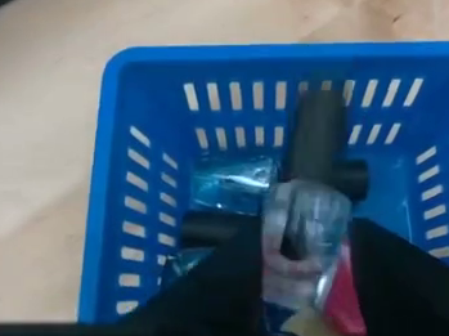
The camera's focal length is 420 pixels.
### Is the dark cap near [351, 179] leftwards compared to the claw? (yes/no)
No

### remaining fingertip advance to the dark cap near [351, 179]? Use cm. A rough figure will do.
2 cm

